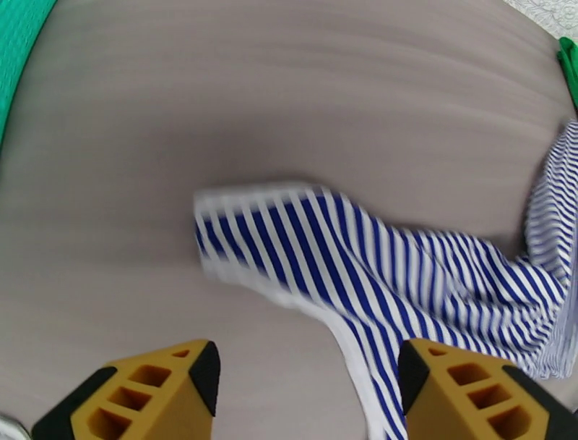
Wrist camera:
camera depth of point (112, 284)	158 mm
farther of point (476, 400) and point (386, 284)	Point (386, 284)
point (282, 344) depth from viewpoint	177 mm
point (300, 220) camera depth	189 mm
